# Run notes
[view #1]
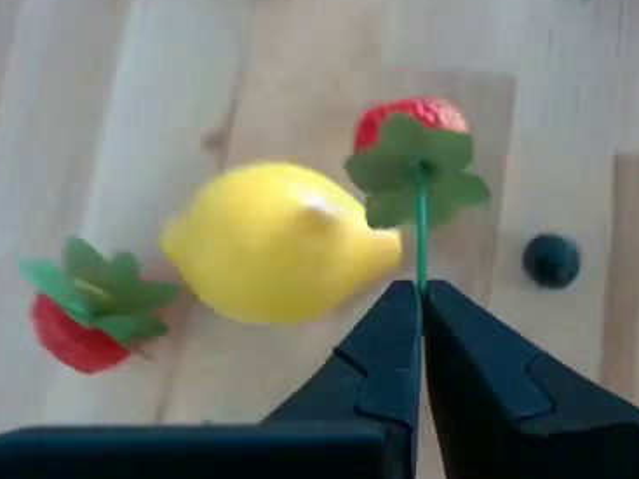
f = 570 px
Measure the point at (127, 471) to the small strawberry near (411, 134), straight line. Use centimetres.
9.0

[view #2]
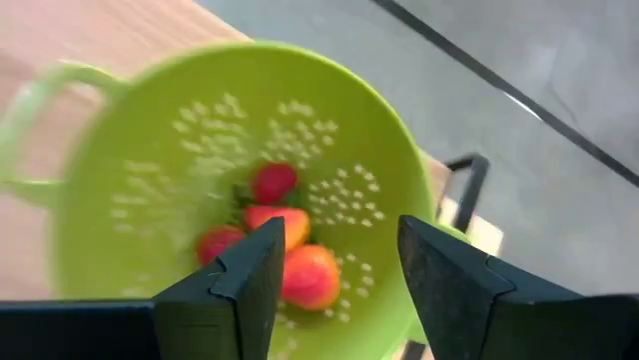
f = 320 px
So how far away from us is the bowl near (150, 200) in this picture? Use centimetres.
15.7

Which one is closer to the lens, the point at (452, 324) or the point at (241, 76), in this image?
point at (452, 324)

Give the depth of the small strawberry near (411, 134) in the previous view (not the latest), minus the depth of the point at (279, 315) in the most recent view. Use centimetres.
-5.4

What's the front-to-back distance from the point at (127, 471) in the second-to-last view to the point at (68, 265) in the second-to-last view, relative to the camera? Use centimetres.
12.2

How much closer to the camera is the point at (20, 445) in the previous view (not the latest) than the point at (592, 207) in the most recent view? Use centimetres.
164.5

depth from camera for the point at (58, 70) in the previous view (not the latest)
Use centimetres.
20.5

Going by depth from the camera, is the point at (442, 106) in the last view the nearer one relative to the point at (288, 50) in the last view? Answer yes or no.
no

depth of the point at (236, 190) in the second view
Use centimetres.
18.9

